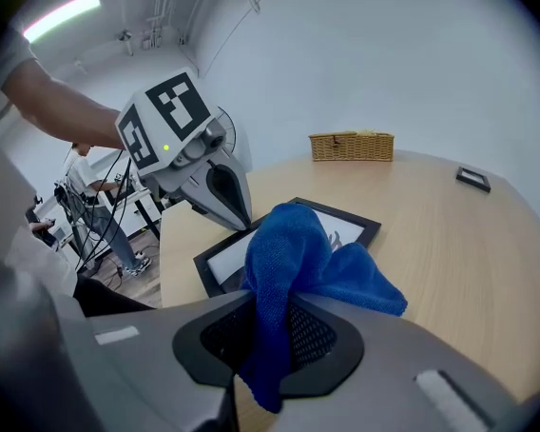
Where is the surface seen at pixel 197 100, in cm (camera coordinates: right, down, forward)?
(-6.8, -10.9, 10.7)

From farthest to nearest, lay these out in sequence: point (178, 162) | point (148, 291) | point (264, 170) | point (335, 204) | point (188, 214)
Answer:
point (148, 291)
point (264, 170)
point (188, 214)
point (335, 204)
point (178, 162)

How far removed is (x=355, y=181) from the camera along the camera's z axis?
1.002ft

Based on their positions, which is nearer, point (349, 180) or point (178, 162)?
point (178, 162)

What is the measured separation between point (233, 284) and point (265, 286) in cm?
5.9

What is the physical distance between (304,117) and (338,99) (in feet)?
0.945

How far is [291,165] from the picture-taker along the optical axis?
0.551 metres

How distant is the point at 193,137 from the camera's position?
118 mm

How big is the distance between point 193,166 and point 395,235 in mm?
255

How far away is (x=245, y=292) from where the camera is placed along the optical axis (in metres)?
0.094

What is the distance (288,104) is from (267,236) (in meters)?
1.202

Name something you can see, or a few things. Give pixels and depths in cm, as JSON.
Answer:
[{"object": "cloth", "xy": [296, 259], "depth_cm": 10.2}]

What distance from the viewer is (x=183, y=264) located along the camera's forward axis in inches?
7.52

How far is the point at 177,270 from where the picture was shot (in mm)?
180

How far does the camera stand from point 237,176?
0.198 meters

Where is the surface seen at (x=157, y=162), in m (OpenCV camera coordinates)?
(-0.087, -0.042, 0.092)

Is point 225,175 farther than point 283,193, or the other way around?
point 283,193

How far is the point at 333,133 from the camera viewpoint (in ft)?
1.492
